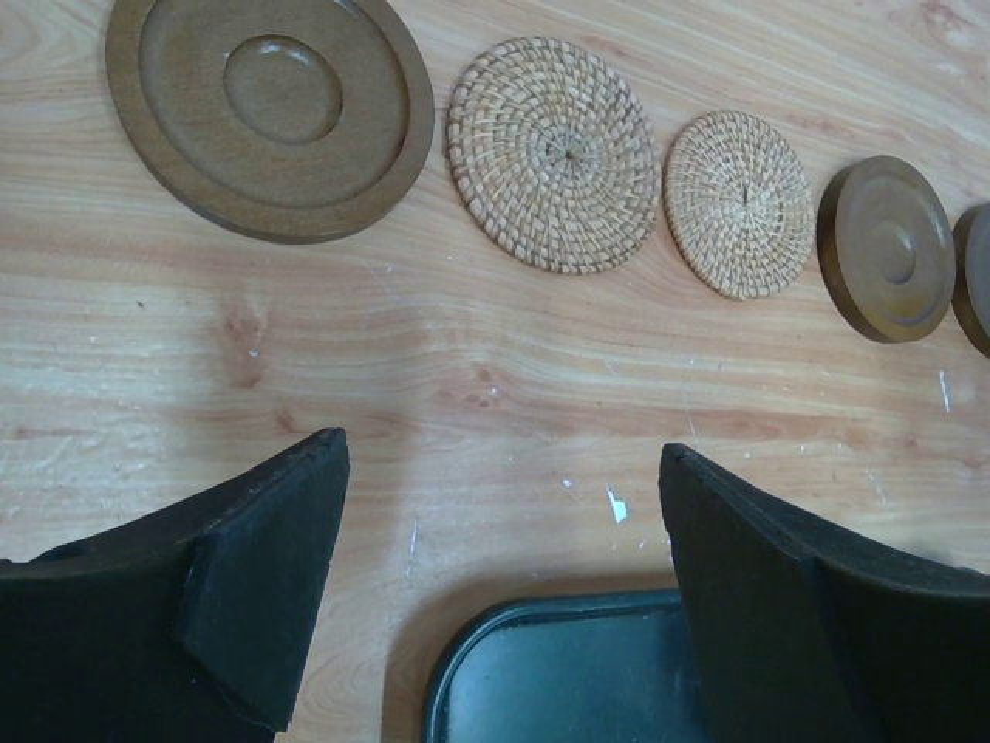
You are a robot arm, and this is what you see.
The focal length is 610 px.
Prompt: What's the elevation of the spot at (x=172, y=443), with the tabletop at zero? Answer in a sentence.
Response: It's 0.0 cm up.

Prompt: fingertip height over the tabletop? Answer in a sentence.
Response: The drop is 8.9 cm.

